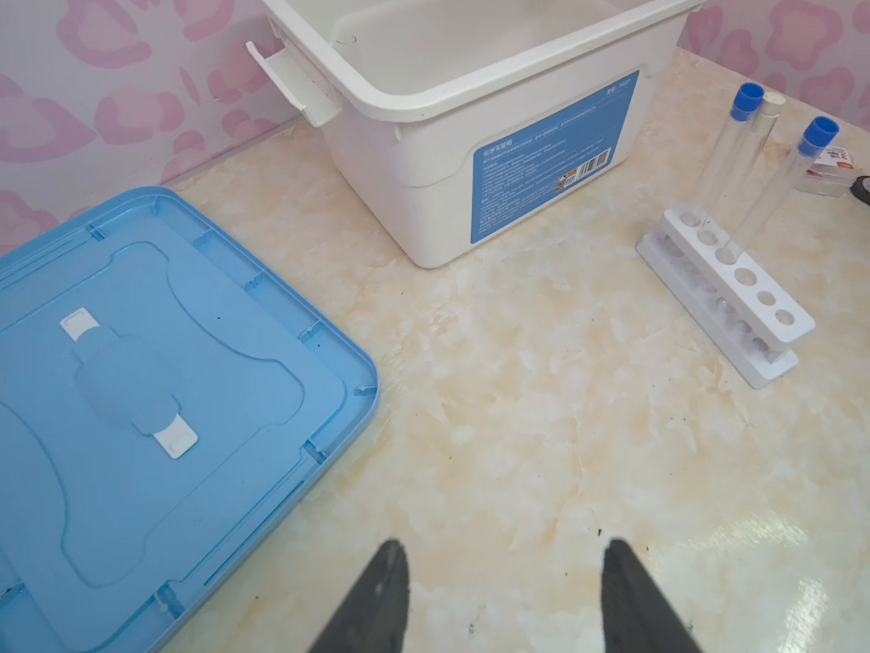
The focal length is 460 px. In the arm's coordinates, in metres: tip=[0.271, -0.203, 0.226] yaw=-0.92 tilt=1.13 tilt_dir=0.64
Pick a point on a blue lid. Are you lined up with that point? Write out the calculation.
Blue lid: at (105, 409)
Going straight down, the gripper lands at: (483, 647)
Error right in the picture ≈ -0.272 m
Error up in the picture ≈ 0.132 m
Picture right, in the arm's axes = (cos(yaw), sin(yaw)) = (cos(-0.92), sin(-0.92)) = (0.606, -0.796)
Picture up, in the arm's axes = (-sin(yaw), cos(yaw)) = (0.796, 0.606)
Move = error right * picture right + error up * picture up = -0.272 * (0.606, -0.796) + 0.132 * (0.796, 0.606) = (-0.060, 0.297) m
Goal = tip + move = (0.271, -0.203) + (-0.060, 0.297) = (0.211, 0.094) m
Length of the move = sqrt((-0.060)^2 + 0.297^2) = 0.303 m
Lined up (within 0.02 m)? 0.303 >= 0.02, so no
